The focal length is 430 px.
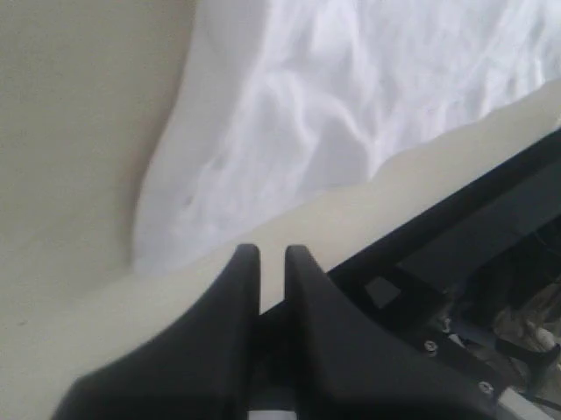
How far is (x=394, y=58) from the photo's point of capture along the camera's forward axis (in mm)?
194

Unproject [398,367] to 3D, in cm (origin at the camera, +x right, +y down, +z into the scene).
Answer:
(1.9, 2.7, 6.7)

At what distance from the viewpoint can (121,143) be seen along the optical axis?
13.2cm

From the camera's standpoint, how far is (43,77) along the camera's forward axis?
0.364 ft

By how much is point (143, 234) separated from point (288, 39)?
0.086 m

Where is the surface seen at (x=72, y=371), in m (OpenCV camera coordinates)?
(-0.076, 0.067, 0.161)

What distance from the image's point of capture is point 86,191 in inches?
5.19

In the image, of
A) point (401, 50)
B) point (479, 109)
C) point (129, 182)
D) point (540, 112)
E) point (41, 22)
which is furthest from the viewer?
point (540, 112)

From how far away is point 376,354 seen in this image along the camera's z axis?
0.071 metres

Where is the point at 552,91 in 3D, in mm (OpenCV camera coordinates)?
(218, -79, 347)

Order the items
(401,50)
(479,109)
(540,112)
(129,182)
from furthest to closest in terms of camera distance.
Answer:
(540,112), (479,109), (401,50), (129,182)

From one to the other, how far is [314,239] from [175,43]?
131mm

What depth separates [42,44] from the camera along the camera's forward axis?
0.108m

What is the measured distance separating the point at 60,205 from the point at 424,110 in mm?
179

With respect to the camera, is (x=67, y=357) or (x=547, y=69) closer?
(x=67, y=357)

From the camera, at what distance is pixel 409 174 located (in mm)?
263

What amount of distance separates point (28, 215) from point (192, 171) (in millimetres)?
51

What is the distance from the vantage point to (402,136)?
0.223 meters

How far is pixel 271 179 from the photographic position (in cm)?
17.5

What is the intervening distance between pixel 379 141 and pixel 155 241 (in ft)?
0.374

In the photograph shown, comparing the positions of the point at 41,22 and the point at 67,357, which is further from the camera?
the point at 67,357

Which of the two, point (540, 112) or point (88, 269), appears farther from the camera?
point (540, 112)

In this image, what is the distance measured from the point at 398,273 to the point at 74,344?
24.6 centimetres
